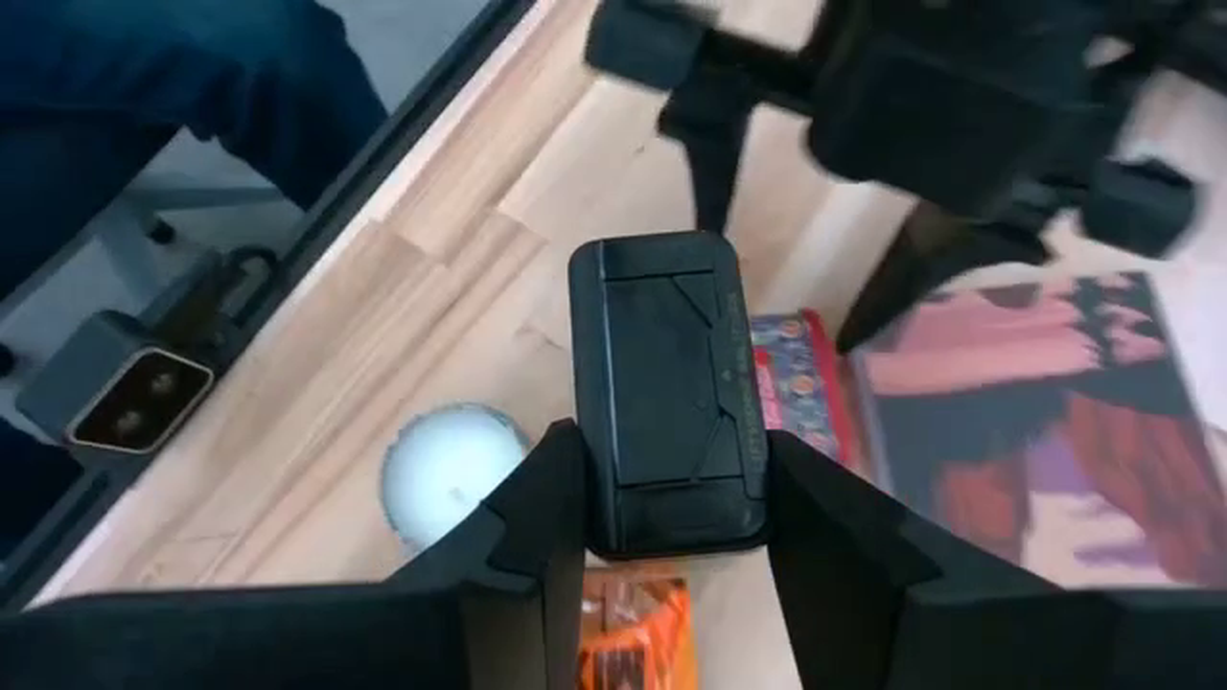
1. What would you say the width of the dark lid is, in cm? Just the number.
3.0
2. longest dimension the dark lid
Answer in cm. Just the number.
5.6
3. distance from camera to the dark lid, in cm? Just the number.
10.4
